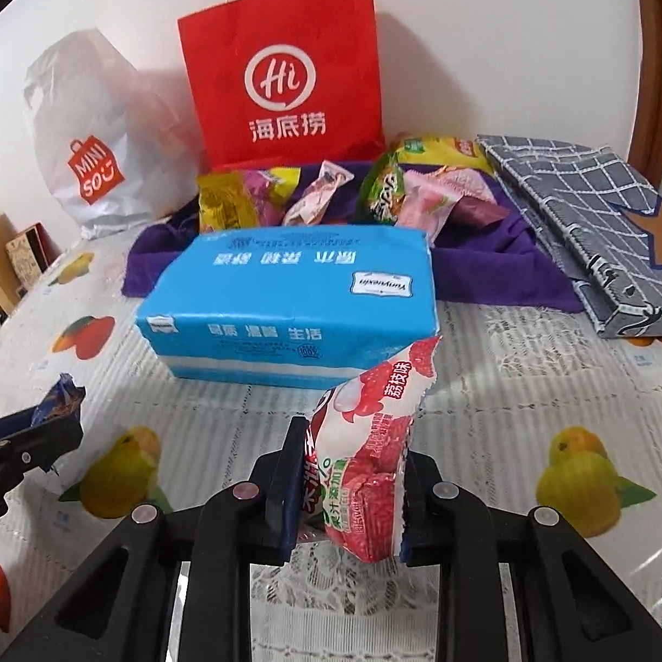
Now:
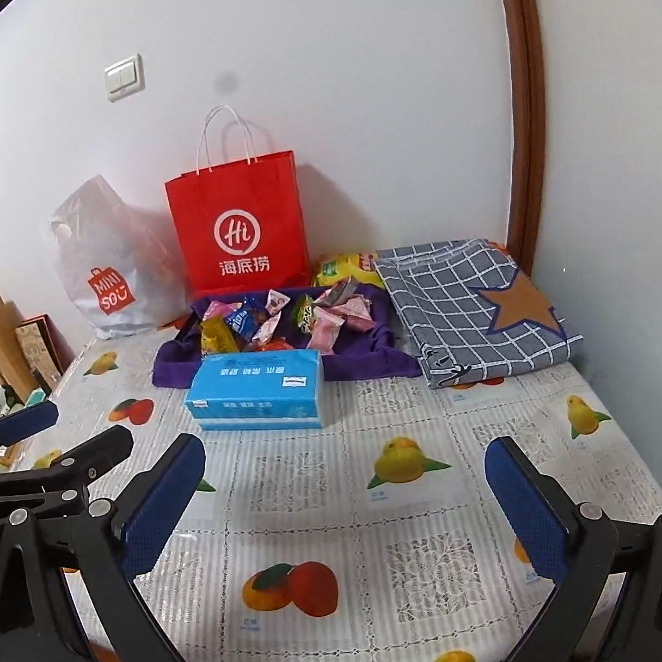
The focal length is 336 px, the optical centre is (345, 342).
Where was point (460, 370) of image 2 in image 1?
[651, 313]
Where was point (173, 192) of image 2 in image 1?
[189, 30]
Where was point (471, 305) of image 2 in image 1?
[618, 224]
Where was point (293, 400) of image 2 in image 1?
[374, 330]
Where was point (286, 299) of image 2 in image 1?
[348, 175]
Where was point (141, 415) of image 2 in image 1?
[92, 343]
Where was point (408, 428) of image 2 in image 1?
[584, 411]
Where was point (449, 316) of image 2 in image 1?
[600, 230]
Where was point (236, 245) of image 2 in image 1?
[276, 96]
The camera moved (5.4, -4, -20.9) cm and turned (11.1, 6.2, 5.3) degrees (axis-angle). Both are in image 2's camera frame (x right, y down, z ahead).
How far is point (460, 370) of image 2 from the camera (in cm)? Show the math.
Same point in image 1: (651, 313)
Lens distortion: too large to triangulate
Depth by eye ≈ 39.4 cm
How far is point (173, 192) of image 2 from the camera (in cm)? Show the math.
Same point in image 1: (189, 30)
Lens distortion: too large to triangulate
Depth by eye ≈ 47.7 cm
